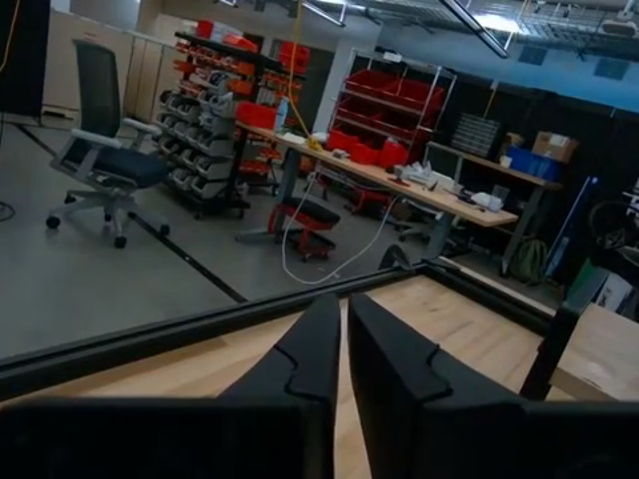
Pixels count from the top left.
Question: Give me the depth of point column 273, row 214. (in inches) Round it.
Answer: The depth is 131in.

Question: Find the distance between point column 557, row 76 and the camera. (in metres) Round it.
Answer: Roughly 4.72m.

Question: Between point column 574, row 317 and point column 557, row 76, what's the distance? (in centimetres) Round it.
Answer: Close to 543cm.

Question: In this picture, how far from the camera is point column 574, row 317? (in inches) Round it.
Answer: 9in.

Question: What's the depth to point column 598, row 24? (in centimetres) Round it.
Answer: The depth is 411cm.

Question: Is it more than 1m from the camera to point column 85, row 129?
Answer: yes

